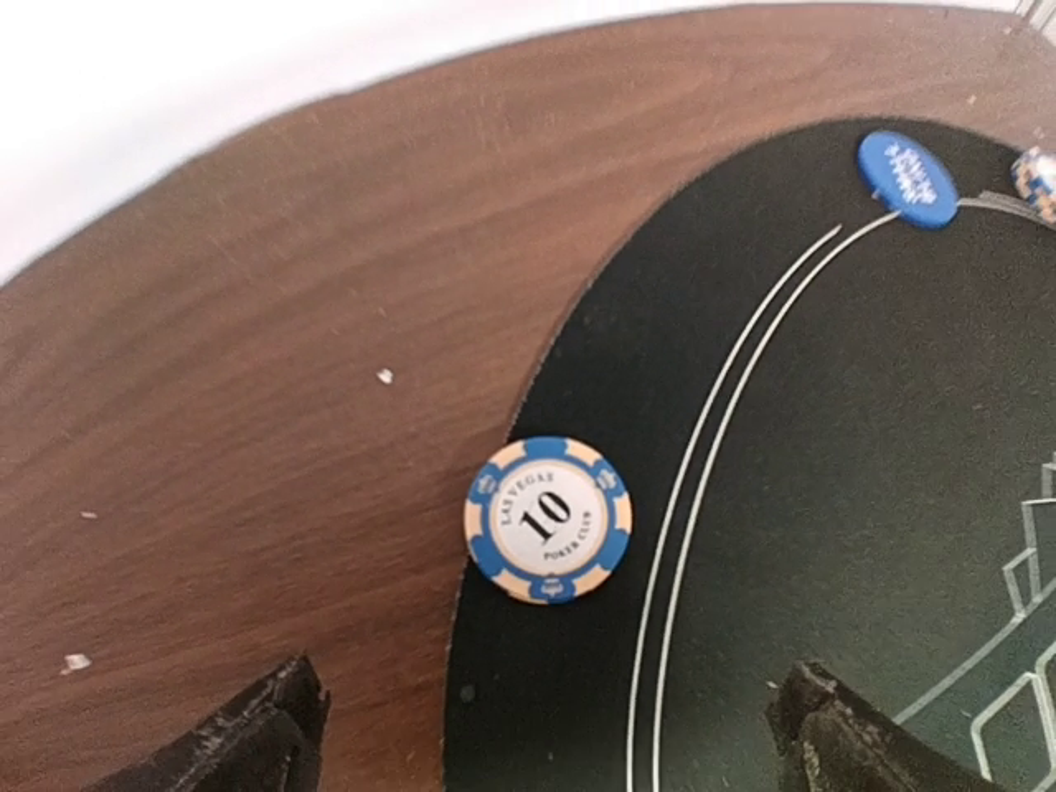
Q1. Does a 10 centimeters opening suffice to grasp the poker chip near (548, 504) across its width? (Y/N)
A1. Y

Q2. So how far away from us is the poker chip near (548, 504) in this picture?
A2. 132 millimeters.

